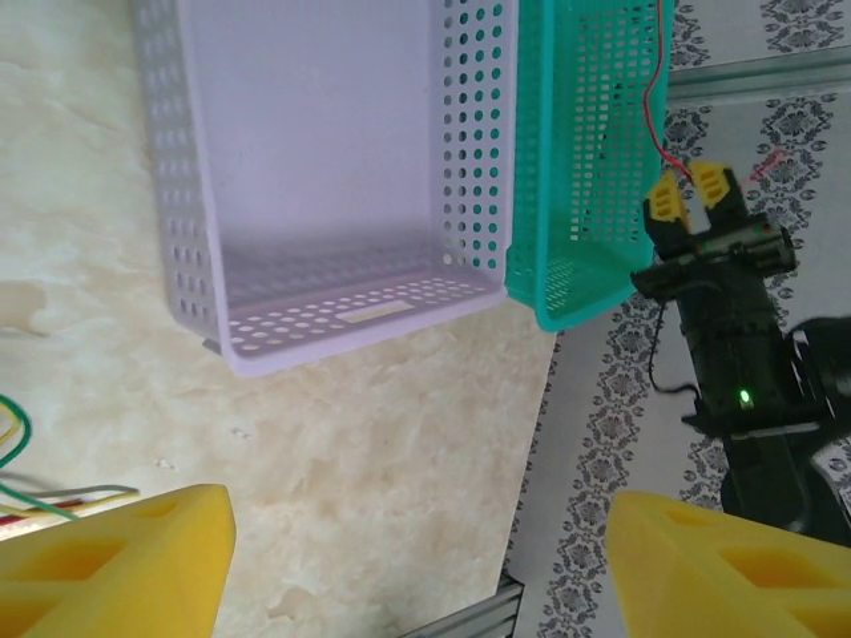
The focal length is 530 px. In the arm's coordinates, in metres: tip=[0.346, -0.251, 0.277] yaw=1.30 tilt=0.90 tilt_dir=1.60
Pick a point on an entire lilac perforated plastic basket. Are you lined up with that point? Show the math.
Entire lilac perforated plastic basket: pixel (333, 136)
Spot straight below the gripper: (16, 317)
Error right in the picture: about 0.201 m
Error up in the picture: about 0.102 m
Picture right, in the arm's axes = (cos(yaw), sin(yaw)) = (cos(1.30), sin(1.30)) = (0.267, 0.964)
Picture up, in the arm's axes = (-sin(yaw), cos(yaw)) = (-0.964, 0.267)
Move = error right * picture right + error up * picture up = 0.201 * (0.267, 0.964) + 0.102 * (-0.964, 0.267) = (-0.045, 0.221) m
New position = tip + move = (0.346, -0.251) + (-0.045, 0.221) = (0.301, -0.030) m
Distance to move = sqrt((-0.045)^2 + 0.221^2) = 0.226 m
Lined up (within 0.02 m)? 0.226 >= 0.02, so no
